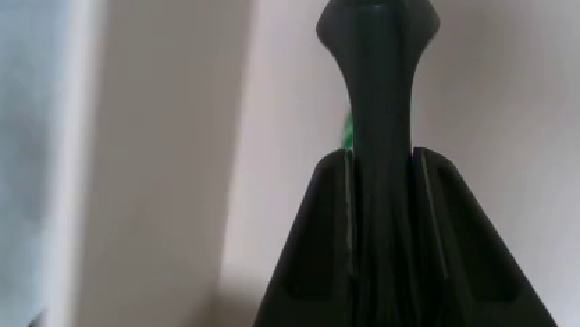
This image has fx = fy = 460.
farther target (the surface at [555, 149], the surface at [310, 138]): The surface at [310, 138]
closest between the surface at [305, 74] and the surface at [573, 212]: The surface at [573, 212]
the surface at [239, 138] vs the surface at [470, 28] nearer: The surface at [470, 28]
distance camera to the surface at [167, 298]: 30.0 centimeters
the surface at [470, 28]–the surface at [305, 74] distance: 11.5 centimeters
